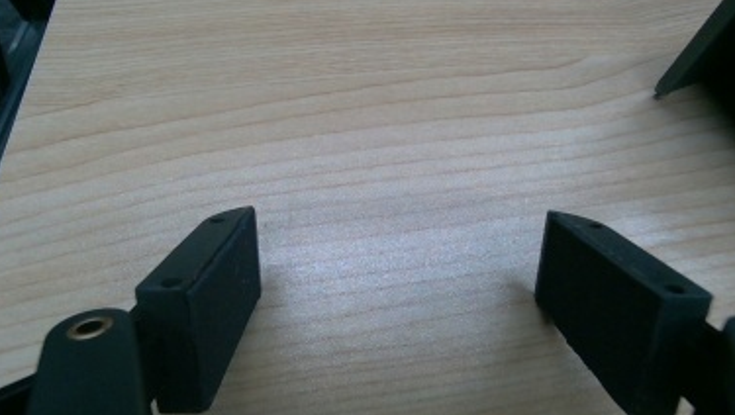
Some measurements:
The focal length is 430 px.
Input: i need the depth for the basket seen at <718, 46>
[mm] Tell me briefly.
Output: About 127 mm.
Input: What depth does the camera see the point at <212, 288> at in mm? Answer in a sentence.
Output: I'd say 71 mm.
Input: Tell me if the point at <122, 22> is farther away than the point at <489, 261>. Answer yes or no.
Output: Yes.
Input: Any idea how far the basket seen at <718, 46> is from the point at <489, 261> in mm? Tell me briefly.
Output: ~95 mm
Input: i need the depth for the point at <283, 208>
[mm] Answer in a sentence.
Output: It's 120 mm away.
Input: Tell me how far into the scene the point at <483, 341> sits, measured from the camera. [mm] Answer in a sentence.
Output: I'd estimate 104 mm.
